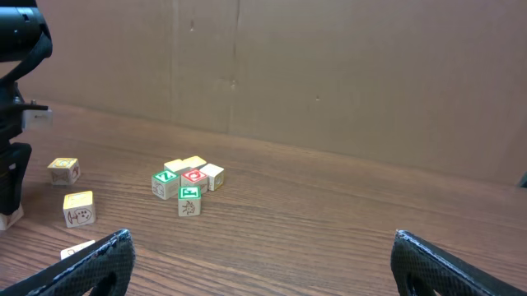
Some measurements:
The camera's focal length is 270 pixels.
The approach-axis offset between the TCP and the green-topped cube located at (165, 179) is 11 inches.
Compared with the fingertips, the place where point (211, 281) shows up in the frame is lower.
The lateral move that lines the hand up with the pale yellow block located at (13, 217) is 12 inches left.
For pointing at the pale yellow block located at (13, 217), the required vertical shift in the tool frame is down.
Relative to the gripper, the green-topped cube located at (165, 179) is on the left.
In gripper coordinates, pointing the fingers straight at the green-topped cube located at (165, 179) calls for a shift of 6 inches left and 6 inches down.
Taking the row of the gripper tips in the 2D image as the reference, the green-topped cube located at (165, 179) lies above it.
